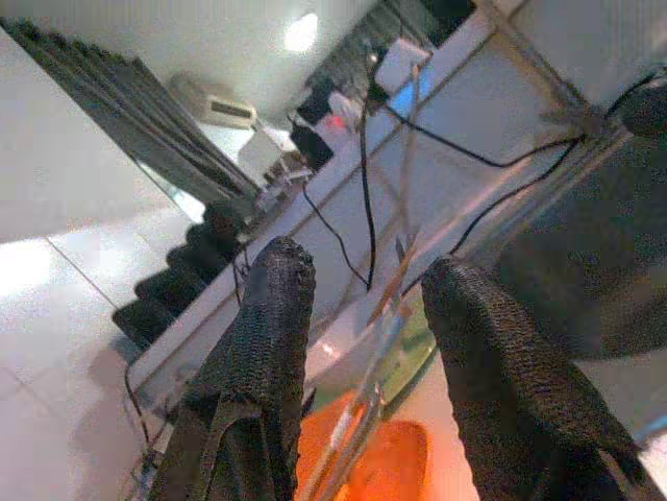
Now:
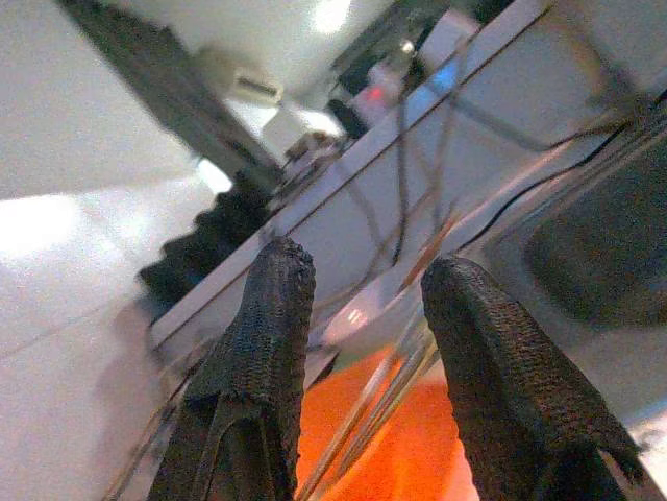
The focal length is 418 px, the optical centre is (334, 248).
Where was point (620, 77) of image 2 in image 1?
[569, 93]
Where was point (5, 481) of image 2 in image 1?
out of view
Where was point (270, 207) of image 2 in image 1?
[239, 241]
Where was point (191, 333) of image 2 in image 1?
[171, 372]
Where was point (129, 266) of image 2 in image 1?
[103, 310]
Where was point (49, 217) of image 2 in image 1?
[18, 264]
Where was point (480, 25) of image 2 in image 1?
[433, 49]
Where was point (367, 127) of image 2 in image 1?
[332, 153]
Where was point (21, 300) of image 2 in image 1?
out of view
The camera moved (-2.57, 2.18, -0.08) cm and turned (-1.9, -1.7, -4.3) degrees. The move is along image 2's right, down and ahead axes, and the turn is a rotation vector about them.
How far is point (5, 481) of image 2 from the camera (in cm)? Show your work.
In image 1: out of view, so can't triangulate
Depth by eye ≈ 54.9 cm
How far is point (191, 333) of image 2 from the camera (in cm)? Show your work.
In image 1: (171, 372)
Lens distortion: small
Corrected for the turn = (171, 372) rotated by (1.9, 1.7, 4.3) degrees = (178, 344)
Parallax in x = 178 - 191 = -13 px
Pixels from centre = 178 - 334 = -156 px
Depth = (focal length · move right - pixels from centre · move ahead) / parallax = (418 · (-2.57) - (-156) · (-0.08)) / (-13) = (-1074.26 - 12.48) / (-13) = -1086.74 / (-13) = 83.6 cm
